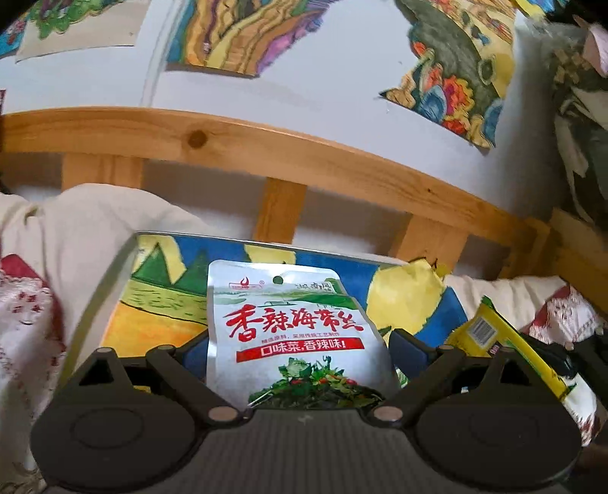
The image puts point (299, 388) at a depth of 11.3 centimetres.
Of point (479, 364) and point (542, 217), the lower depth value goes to point (479, 364).
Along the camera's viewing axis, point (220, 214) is 31.2 centimetres out.
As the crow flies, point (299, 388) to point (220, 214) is 24.7 centimetres.
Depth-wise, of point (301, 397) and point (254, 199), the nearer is point (301, 397).
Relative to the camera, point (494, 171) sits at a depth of 40.9 centimetres.
